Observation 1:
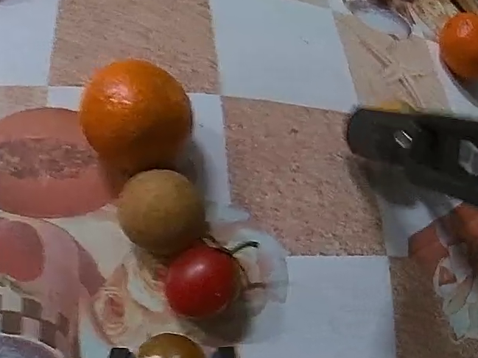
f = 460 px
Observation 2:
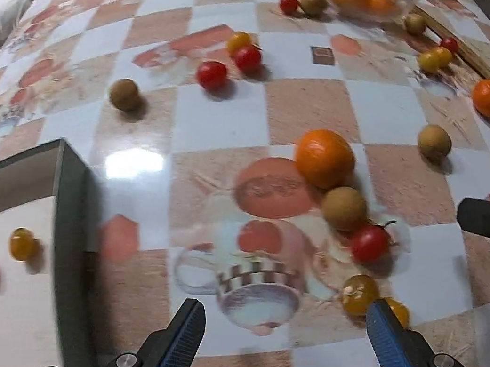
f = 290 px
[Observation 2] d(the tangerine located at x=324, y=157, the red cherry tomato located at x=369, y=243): 0.053 metres
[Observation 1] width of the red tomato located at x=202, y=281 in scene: 0.023 metres
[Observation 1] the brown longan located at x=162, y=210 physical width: 0.025 metres
